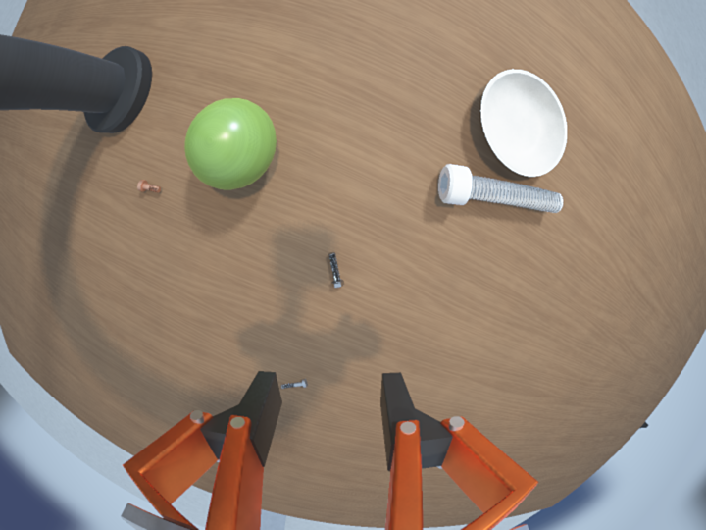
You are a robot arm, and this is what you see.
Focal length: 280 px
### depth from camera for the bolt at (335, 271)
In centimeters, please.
23.5 centimetres.

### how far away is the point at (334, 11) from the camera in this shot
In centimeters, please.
16.6 centimetres.

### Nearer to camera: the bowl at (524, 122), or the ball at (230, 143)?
The ball.

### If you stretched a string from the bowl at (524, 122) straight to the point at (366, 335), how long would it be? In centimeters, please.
25.0 centimetres.

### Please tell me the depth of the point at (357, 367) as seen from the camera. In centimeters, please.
27.9 centimetres.

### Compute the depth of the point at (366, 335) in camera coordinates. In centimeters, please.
26.6 centimetres.

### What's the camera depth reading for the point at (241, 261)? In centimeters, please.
23.7 centimetres.

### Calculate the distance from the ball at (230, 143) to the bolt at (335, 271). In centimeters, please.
13.2 centimetres.

